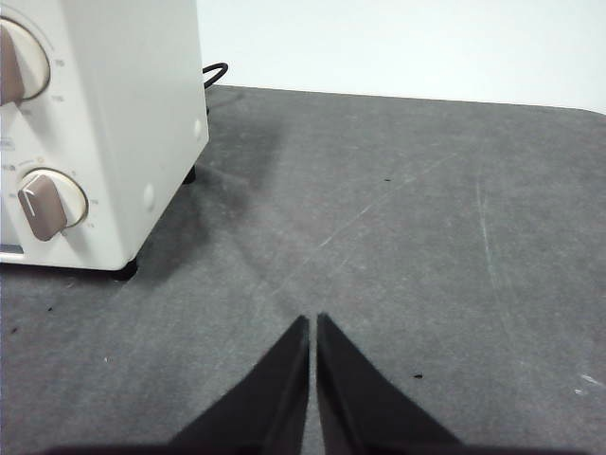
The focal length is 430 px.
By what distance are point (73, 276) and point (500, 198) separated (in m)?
0.374

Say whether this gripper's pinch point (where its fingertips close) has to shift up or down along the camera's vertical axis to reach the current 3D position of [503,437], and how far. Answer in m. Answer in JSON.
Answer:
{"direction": "down", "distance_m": 0.077}

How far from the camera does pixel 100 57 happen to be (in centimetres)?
21.5

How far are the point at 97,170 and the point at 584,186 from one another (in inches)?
18.02

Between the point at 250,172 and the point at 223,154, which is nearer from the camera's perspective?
the point at 250,172

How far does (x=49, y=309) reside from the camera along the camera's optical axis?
27.2cm

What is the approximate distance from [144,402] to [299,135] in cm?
37.3

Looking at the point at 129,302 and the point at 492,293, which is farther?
the point at 492,293

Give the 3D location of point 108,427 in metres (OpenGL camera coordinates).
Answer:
(-0.099, -0.099, -0.211)

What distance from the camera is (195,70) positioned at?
36.4cm

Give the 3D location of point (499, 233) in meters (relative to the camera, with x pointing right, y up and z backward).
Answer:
(0.162, -0.006, -0.368)

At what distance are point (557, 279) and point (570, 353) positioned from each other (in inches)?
2.91

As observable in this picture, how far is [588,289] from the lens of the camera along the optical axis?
31.2cm

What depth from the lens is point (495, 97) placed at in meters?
0.653

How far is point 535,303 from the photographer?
29.8 centimetres

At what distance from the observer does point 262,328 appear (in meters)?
0.268

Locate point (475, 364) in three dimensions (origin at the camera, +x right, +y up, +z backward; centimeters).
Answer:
(9.7, -8.1, -25.2)

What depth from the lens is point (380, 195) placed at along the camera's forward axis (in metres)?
0.413

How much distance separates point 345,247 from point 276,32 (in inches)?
16.57

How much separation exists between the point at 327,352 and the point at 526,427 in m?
0.180

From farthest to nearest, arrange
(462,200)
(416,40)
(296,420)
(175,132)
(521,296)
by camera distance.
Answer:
(416,40), (462,200), (175,132), (521,296), (296,420)

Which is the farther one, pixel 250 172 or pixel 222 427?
pixel 250 172

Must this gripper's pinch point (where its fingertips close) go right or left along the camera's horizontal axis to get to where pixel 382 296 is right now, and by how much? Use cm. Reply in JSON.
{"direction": "right", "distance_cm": 4.9}

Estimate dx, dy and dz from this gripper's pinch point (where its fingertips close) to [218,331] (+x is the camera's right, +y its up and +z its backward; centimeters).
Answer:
(-5.8, -3.5, -14.1)

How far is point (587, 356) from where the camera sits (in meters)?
0.260

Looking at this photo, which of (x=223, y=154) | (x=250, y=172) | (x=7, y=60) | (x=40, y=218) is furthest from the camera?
(x=223, y=154)

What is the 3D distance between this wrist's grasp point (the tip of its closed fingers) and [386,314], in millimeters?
170
